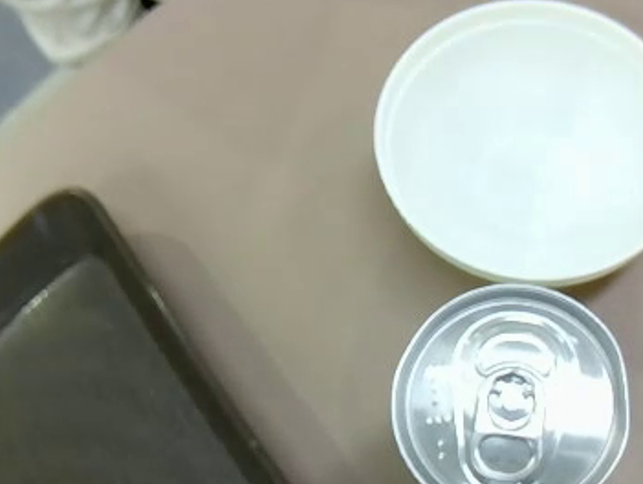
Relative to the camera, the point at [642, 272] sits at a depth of 23.8 cm.
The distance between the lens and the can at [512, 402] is 12.7 cm.
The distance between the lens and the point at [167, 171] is 30.4 cm.
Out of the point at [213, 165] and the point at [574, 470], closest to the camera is the point at [574, 470].
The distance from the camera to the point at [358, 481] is 23.7 cm.
